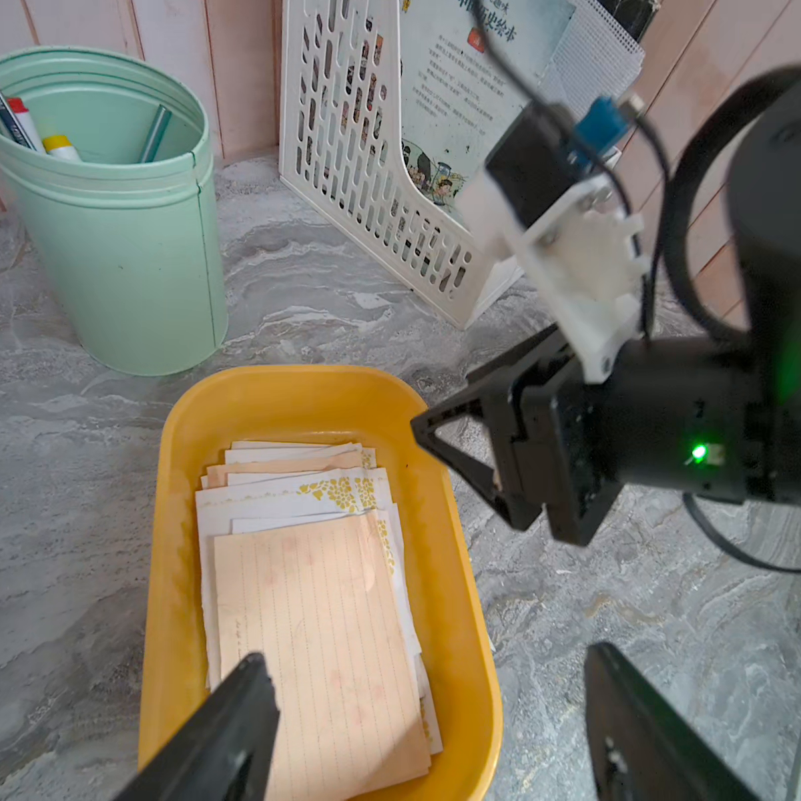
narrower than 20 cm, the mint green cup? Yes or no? Yes.
